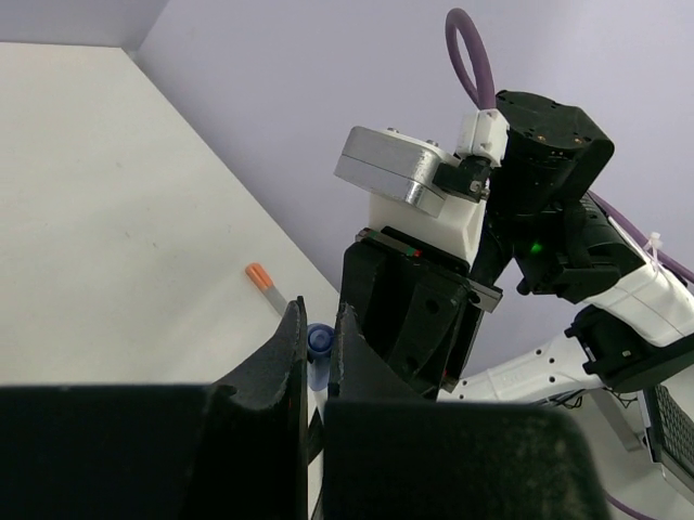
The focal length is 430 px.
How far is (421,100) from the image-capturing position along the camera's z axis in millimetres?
695

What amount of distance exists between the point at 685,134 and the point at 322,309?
0.63 meters

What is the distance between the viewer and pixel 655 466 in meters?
0.61

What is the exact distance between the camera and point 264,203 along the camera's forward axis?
2.760 ft

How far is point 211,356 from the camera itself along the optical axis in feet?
1.72

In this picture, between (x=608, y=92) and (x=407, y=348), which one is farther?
(x=608, y=92)

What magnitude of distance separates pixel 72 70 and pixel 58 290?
37.7cm

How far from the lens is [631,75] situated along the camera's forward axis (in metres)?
0.62

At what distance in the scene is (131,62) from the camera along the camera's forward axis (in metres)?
0.73

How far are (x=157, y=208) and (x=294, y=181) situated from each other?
0.929ft

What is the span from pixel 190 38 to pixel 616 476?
1318 millimetres

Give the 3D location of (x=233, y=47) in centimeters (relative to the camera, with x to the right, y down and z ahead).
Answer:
(-19.4, -37.5, 73.3)

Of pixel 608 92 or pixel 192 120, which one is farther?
pixel 192 120

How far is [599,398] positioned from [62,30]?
1124 millimetres

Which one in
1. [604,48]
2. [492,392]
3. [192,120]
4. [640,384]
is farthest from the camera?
[192,120]

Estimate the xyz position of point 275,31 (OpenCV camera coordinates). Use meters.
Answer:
(-0.116, -0.387, 0.705)

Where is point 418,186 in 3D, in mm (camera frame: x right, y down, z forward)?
(29, -30, 167)

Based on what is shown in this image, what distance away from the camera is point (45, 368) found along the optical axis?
0.38m

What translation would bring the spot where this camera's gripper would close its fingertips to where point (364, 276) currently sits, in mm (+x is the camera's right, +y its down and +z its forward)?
(16, -11, 62)

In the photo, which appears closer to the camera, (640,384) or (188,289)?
(640,384)

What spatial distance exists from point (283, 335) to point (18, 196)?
0.48 metres

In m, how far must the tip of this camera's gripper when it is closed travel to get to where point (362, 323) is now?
0.07

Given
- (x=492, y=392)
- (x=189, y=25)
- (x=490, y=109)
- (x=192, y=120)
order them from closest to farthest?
(x=490, y=109) → (x=492, y=392) → (x=189, y=25) → (x=192, y=120)

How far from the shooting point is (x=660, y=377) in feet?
1.47

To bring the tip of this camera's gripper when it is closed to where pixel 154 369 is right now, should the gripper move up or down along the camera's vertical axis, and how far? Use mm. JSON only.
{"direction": "down", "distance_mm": 99}

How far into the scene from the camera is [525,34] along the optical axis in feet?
2.05

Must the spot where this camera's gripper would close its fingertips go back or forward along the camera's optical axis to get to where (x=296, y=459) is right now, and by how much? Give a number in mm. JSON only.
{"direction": "back", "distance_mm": 84}
